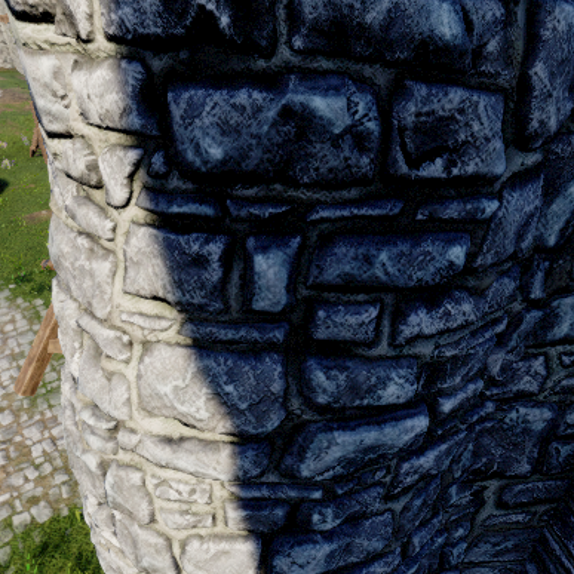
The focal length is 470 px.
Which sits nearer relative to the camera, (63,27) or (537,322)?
(63,27)

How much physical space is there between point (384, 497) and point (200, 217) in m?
2.07

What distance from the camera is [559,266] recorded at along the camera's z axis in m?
2.57

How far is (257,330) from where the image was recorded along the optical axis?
2053mm

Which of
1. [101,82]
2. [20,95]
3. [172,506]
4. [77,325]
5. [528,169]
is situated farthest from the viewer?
[20,95]

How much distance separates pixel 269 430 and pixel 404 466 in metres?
0.94

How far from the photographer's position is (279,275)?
192 cm

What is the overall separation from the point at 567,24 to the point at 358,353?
1421mm

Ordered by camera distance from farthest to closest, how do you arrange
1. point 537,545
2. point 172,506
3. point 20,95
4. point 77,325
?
1. point 20,95
2. point 537,545
3. point 172,506
4. point 77,325

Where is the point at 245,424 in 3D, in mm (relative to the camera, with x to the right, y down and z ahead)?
(-205, 679, 2245)

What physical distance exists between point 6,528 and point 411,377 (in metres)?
8.07

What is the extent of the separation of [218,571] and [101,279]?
6.11ft

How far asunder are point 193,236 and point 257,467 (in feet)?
4.10

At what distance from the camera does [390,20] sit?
1614mm

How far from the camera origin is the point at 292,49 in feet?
5.29

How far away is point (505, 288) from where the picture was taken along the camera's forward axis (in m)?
2.40

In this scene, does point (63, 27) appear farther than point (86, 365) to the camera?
No

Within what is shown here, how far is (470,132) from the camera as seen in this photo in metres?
1.84

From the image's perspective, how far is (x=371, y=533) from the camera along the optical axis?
111 inches

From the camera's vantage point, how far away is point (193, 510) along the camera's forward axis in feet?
8.24

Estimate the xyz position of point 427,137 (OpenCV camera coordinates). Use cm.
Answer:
(51, -53, 183)

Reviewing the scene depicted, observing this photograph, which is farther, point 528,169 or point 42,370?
point 42,370

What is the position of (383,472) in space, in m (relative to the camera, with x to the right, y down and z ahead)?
(0.54, 1.06, 2.63)
